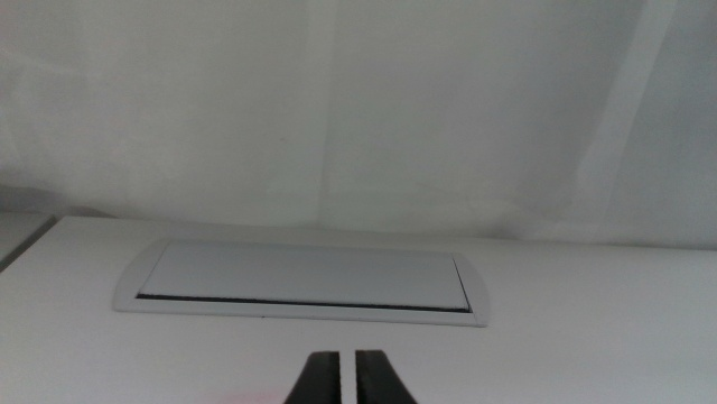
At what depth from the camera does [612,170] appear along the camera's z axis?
0.560 m

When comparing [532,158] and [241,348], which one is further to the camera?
[532,158]

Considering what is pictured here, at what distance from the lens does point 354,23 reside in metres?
0.465

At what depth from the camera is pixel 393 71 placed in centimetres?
48.9

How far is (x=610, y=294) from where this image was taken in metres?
0.498

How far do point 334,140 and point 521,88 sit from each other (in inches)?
7.66

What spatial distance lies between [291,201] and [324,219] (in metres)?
0.042

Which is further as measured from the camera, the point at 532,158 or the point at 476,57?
the point at 532,158

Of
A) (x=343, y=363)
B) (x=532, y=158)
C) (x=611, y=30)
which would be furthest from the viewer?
(x=532, y=158)

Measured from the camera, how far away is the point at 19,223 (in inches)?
21.50

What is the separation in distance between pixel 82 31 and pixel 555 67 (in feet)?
1.471

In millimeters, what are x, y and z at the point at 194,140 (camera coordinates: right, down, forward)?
(-175, -66, 525)

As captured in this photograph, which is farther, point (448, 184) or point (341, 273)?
point (448, 184)

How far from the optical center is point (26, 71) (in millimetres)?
491

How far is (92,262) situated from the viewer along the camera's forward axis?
19.00 inches

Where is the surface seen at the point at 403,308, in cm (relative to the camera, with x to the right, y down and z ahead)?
(3.6, 9.2, 45.3)

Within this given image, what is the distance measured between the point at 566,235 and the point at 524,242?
0.189 feet

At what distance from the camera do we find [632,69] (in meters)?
0.499

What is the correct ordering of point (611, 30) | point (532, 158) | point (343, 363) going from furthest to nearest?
point (532, 158) → point (611, 30) → point (343, 363)

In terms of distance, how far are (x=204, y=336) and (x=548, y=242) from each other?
15.11 inches

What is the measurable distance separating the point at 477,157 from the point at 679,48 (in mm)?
215

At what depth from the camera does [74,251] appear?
19.58 inches

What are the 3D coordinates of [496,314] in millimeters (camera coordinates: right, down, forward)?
(119, 98, 454)
